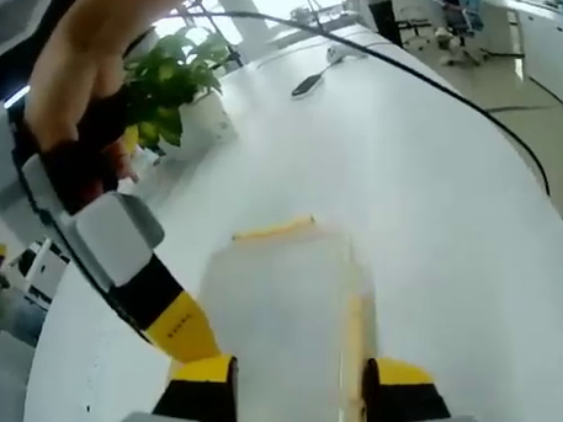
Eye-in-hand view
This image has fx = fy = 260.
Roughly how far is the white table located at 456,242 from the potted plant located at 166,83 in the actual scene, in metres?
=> 0.540
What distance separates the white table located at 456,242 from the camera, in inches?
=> 7.0
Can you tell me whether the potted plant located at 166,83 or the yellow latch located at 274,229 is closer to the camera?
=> yellow latch
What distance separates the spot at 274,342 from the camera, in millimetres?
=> 196
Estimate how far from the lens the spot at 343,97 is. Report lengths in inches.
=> 18.2
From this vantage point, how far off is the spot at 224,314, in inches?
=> 9.4
